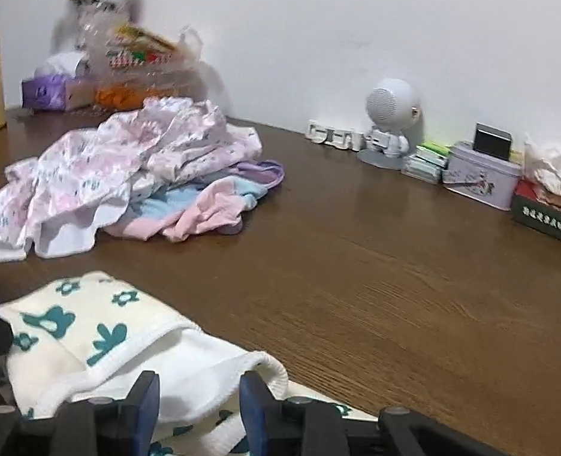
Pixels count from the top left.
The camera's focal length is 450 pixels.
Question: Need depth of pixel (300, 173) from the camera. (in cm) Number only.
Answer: 59.2

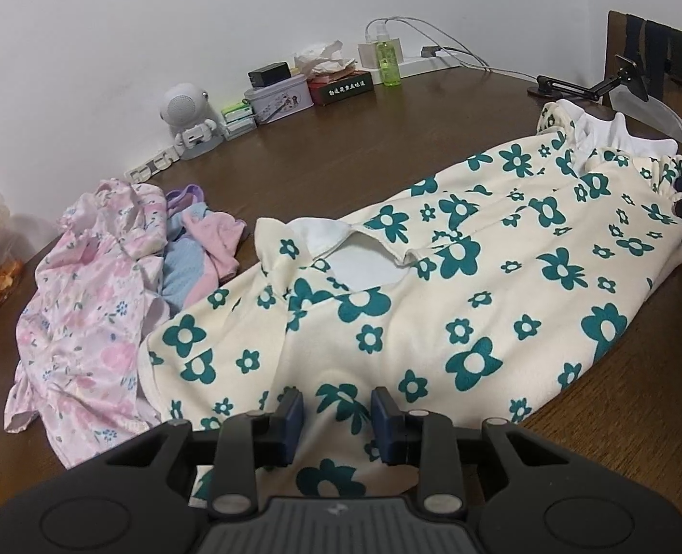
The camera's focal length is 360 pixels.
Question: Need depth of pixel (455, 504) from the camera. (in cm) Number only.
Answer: 5.2

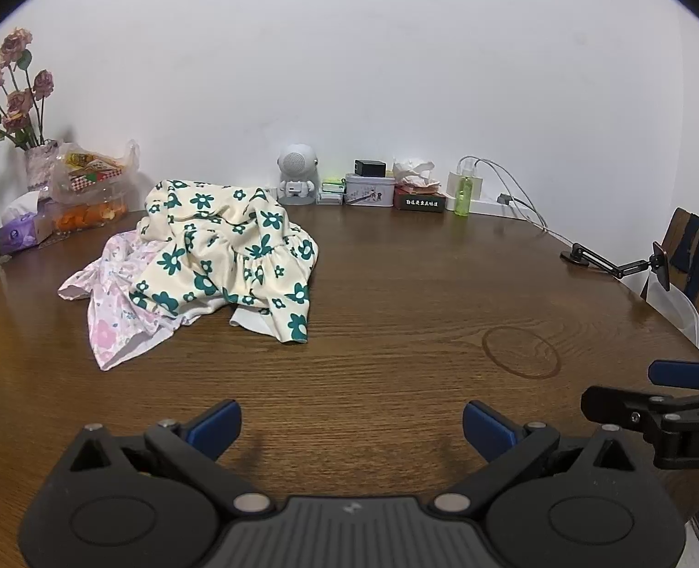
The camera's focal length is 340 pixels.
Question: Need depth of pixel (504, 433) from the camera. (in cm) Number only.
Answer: 8.7

